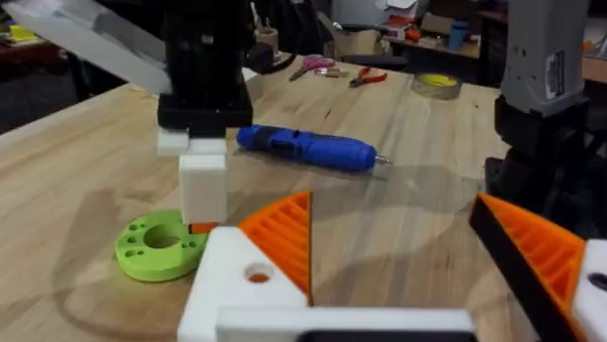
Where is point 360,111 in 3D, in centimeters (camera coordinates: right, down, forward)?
(11.1, -11.5, 71.5)

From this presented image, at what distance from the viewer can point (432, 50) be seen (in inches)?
97.75

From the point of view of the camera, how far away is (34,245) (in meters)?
0.373

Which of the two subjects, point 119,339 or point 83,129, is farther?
point 83,129

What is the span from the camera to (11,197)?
17.12 inches

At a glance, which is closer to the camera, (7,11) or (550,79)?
(7,11)

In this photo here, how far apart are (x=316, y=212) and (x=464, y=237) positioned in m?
0.175

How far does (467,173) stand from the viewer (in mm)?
546

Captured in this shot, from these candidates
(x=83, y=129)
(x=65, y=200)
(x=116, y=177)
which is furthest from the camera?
(x=83, y=129)

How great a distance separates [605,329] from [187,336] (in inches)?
5.97

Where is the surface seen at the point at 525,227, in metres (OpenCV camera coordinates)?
(0.095, 0.024, 0.156)

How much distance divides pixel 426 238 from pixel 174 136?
0.295m

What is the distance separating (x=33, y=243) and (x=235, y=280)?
357mm

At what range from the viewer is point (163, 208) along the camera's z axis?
1.426 ft

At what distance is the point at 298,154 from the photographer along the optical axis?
524 mm

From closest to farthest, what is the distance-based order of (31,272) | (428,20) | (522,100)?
1. (31,272)
2. (522,100)
3. (428,20)

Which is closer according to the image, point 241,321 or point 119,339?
point 241,321

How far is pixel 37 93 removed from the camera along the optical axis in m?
2.685

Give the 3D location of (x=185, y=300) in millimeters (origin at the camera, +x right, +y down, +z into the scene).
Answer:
(-107, 116, 329)

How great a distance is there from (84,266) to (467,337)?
36.6 centimetres

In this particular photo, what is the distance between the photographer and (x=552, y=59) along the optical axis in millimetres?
364

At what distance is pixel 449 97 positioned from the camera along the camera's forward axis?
2.627ft

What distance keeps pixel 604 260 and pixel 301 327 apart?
127 mm
